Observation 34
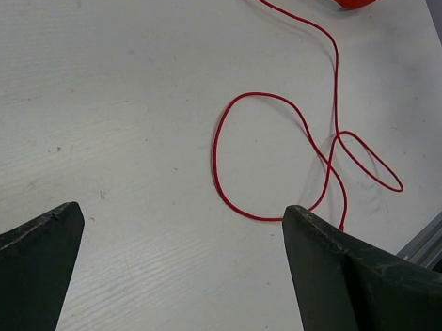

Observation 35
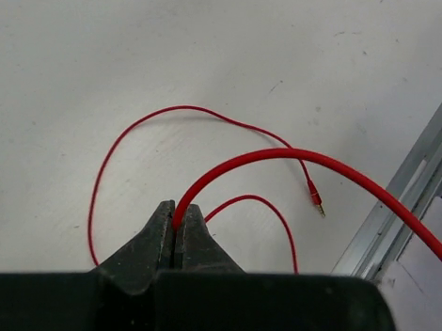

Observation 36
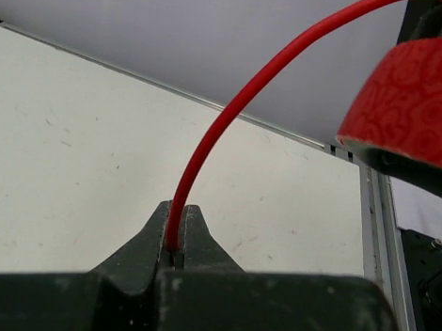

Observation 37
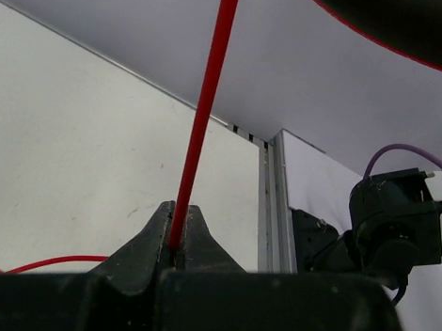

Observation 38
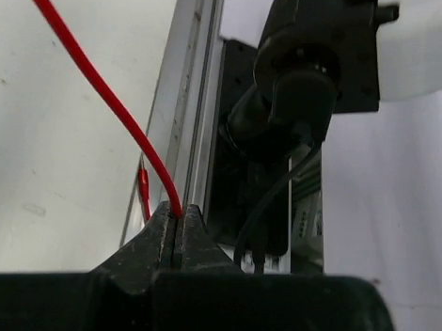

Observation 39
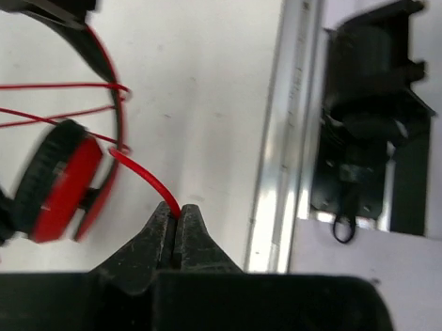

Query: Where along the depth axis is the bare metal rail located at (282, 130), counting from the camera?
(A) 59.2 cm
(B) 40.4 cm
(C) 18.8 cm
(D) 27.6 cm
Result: (B)
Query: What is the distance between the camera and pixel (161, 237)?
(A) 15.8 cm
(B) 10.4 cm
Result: (B)
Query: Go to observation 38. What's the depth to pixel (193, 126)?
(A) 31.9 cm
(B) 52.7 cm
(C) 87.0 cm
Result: (A)
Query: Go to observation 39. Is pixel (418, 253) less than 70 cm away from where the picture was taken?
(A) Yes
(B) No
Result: (A)
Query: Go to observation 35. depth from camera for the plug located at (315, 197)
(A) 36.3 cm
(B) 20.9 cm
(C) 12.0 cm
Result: (A)
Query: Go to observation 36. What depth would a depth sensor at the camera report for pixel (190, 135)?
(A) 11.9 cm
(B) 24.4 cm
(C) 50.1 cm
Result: (C)
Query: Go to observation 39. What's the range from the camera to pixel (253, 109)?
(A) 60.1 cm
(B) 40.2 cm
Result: (B)
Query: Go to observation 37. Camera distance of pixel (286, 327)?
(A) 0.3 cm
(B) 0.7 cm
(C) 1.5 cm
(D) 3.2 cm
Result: (D)
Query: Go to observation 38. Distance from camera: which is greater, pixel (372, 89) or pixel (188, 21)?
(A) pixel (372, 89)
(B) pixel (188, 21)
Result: (B)
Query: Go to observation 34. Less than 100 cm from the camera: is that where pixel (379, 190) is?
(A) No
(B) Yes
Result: (B)
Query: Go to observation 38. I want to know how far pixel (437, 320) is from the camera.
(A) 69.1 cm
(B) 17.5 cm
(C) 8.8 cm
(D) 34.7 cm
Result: (D)
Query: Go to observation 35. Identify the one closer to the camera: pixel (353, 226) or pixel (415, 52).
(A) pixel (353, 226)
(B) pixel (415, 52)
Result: (A)
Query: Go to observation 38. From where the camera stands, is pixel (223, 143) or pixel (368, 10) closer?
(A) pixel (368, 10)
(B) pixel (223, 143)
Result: (A)
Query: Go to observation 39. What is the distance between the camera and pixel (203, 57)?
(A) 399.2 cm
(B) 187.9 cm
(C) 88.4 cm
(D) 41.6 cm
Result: (D)
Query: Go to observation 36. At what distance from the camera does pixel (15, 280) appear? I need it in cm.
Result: 3.3 cm
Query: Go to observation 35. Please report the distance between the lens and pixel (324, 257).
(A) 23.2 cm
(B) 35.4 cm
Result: (B)
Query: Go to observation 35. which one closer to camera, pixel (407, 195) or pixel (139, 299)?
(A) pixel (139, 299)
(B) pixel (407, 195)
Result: (A)
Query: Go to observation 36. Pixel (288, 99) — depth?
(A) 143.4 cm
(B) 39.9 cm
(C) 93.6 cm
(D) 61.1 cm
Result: (D)
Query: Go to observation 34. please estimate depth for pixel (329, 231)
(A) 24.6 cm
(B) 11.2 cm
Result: (B)
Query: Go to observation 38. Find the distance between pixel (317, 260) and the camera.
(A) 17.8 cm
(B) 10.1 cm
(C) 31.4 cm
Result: (C)
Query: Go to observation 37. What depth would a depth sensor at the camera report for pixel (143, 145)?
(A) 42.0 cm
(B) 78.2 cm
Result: (A)
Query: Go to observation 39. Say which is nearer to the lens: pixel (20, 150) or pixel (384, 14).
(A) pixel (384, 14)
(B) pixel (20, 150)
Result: (A)
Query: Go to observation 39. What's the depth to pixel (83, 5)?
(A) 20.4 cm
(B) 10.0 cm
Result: (A)
